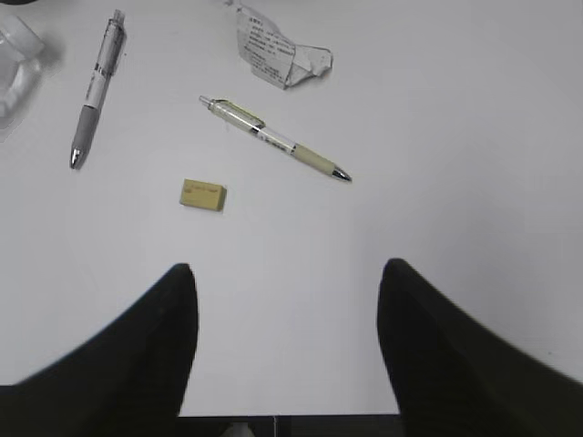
what sideways move puts the gripper in line with the eraser? A rough figure will do.
Left: 70 mm
With respect to the gripper, is the pen at (x=233, y=114) located on the left or on the right?
Left
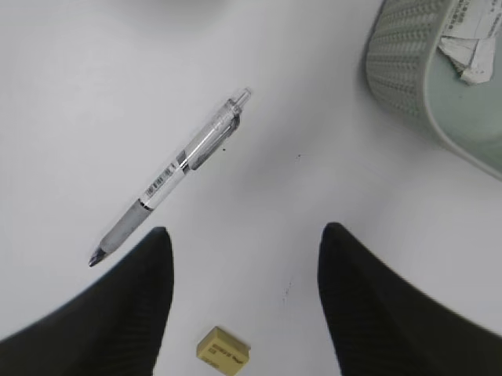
what sideways move puts the gripper in line with the basket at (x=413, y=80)? A rough figure will do.
Right: 69 mm
With respect to the gripper, is the pen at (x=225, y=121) located on the left or on the right?
Left
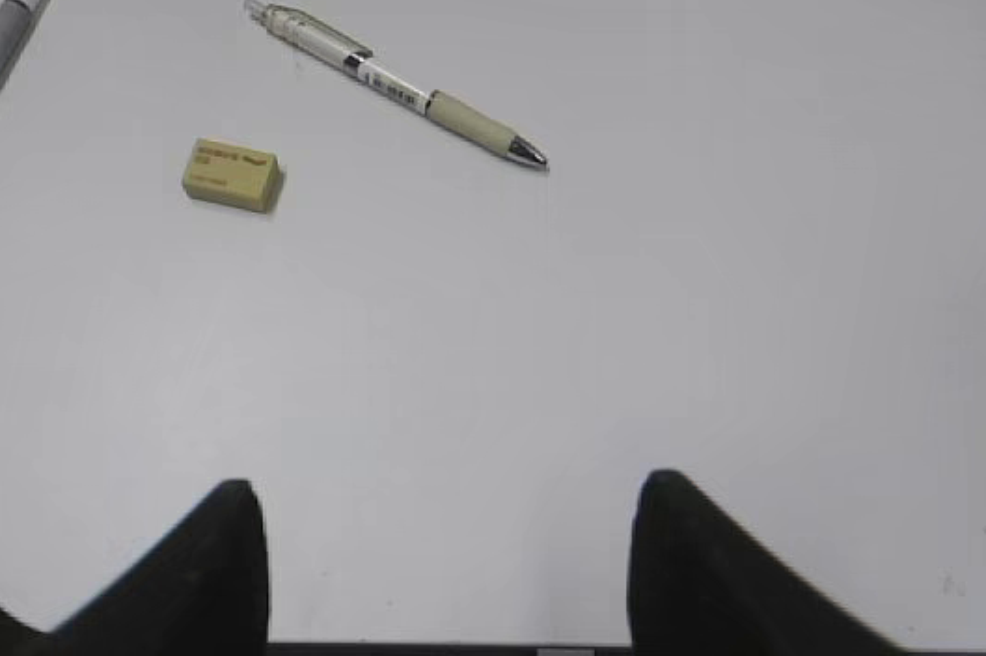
what sideways move puts the gripper in line with the eraser? A rough figure will do.
Left: 83 mm
With respect to the gripper, is the pen at (x=293, y=25) located on the left or on the right?
Left
